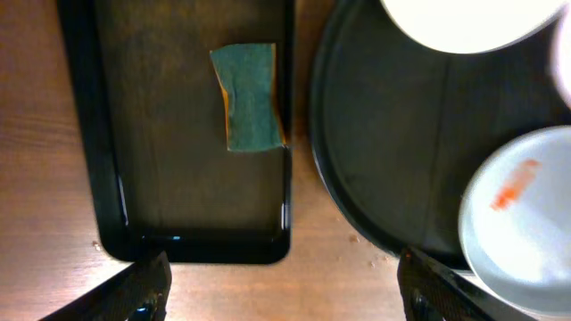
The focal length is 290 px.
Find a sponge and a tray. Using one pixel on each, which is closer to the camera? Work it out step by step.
Sponge: at (248, 96), depth ≈ 26.4 cm
Tray: at (393, 135), depth ≈ 29.6 cm
Depths: 26.4 < 29.6
Answer: sponge
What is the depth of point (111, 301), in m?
0.06
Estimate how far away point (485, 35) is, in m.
0.26
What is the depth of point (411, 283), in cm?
8.6
